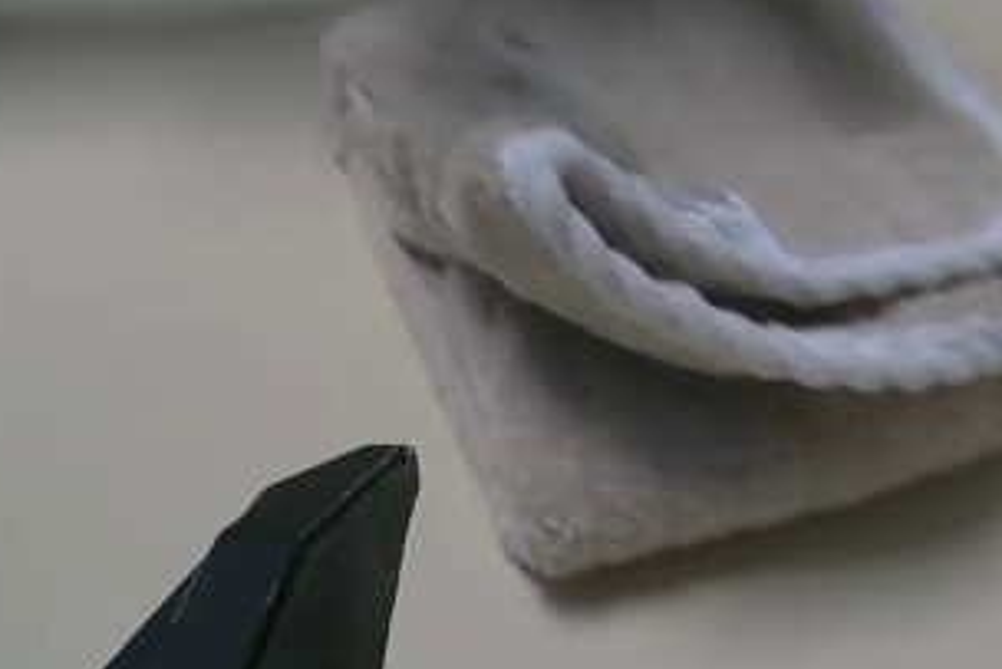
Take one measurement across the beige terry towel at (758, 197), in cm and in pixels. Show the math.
Real span ≈ 13.0 cm
Opposite edges: (417, 336), (988, 105)
Apparent span = √((988 − 417)² + (336 − 105)²) = 616 px
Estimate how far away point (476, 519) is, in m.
0.230
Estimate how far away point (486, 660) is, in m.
0.208
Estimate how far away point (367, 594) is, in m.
0.114
